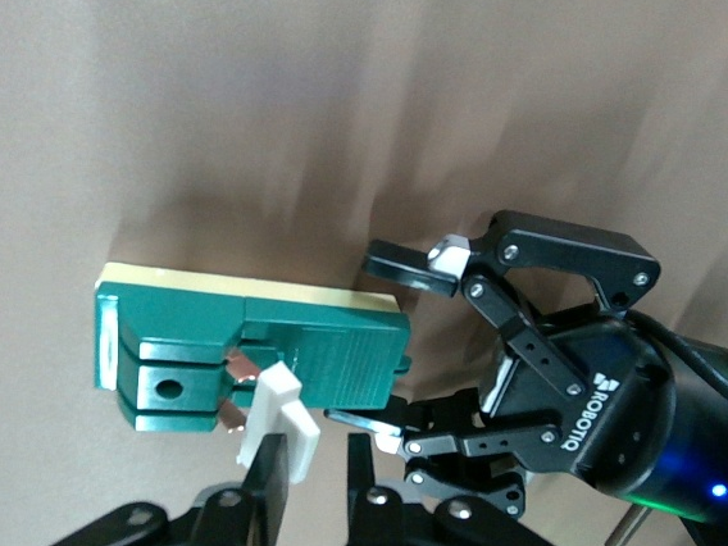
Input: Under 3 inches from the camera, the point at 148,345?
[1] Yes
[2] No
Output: [2]
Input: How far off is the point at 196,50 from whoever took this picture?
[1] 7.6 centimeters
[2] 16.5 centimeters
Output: [2]
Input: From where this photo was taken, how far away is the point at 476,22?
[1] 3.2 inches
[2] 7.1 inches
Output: [2]
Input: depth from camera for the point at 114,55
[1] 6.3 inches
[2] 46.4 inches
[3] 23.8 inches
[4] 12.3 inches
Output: [1]
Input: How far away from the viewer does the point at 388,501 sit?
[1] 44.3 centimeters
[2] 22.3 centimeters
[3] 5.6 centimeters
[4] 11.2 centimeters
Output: [4]
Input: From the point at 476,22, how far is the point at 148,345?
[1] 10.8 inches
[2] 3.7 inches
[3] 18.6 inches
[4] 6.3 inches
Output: [4]
